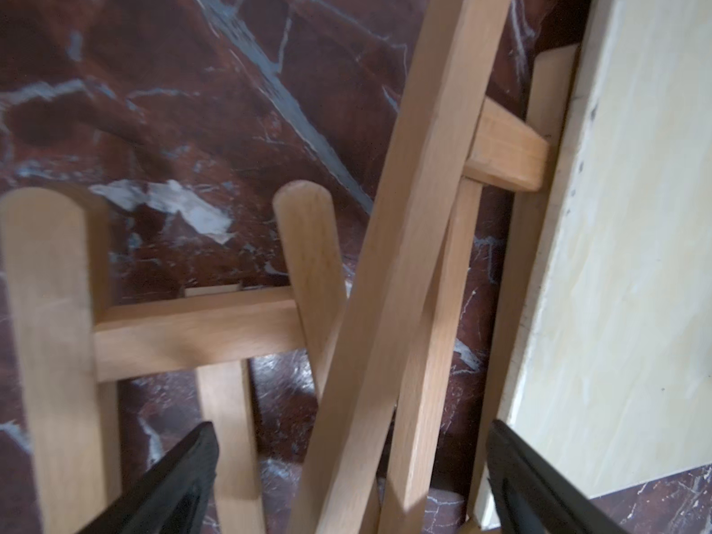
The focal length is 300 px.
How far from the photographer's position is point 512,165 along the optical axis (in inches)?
3.94

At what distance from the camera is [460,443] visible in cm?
18.3

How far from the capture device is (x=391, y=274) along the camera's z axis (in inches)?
3.10

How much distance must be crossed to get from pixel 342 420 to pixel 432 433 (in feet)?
0.246

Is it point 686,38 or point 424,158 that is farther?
point 686,38

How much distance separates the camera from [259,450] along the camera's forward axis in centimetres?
15.2

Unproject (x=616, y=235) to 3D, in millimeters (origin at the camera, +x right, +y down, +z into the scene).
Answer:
(103, -12, 121)

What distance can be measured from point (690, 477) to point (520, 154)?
1.114 feet

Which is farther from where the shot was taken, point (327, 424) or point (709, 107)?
point (709, 107)

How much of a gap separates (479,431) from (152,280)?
190 mm

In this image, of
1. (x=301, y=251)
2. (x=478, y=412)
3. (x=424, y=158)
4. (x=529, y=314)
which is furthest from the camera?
(x=478, y=412)

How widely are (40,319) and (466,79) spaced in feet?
0.433

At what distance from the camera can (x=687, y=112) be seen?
0.372 ft

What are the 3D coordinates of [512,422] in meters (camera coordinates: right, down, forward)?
(0.068, 0.063, 0.134)

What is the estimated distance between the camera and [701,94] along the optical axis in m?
0.113

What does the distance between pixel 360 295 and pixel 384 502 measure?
119 millimetres

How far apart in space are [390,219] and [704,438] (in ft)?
0.880

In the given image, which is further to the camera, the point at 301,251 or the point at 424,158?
the point at 301,251

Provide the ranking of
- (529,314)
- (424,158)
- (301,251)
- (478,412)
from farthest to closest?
1. (478,412)
2. (529,314)
3. (301,251)
4. (424,158)

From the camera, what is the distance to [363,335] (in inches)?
3.22

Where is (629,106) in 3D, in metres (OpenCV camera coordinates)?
(0.093, -0.051, 0.104)

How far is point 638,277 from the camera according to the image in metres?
0.133

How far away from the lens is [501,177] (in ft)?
0.328
